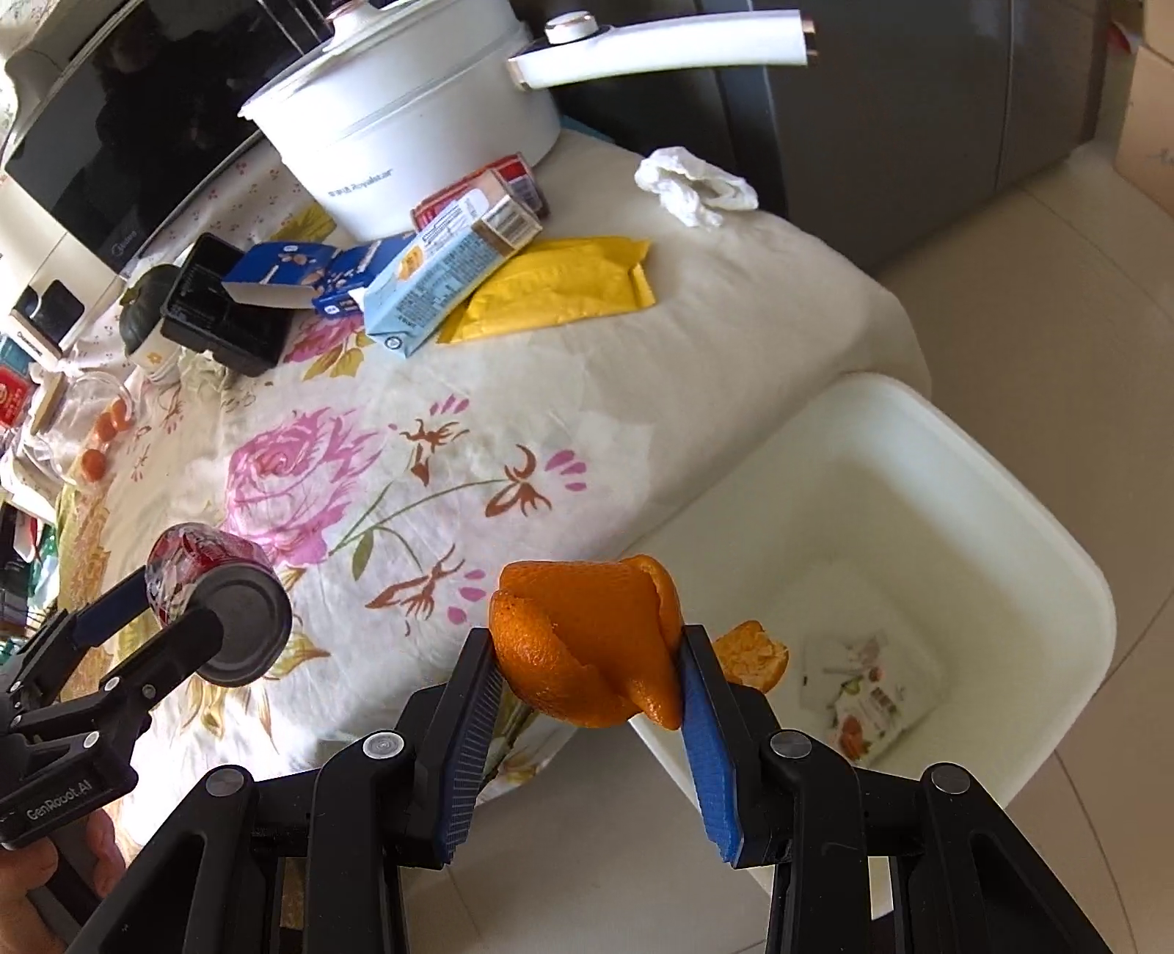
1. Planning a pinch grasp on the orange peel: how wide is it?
4.1 centimetres
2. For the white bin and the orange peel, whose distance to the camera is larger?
the white bin
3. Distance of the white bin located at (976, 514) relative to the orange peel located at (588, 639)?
25.7 centimetres
